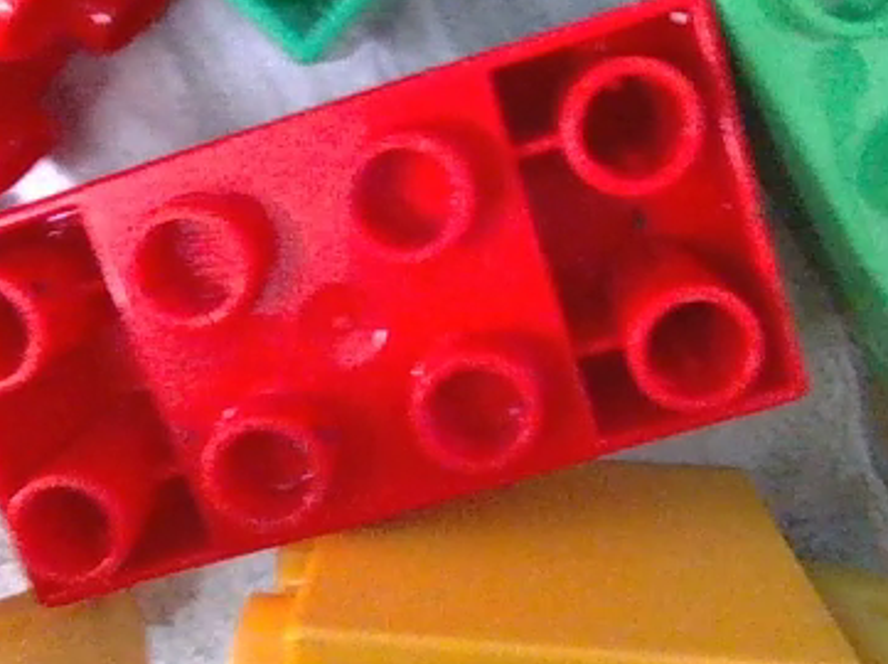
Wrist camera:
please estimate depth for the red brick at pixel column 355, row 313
about 7.1 cm

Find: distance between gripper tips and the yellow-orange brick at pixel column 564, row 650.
about 3.3 cm

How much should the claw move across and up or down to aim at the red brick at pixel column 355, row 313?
left 0.8 cm, up 3.7 cm

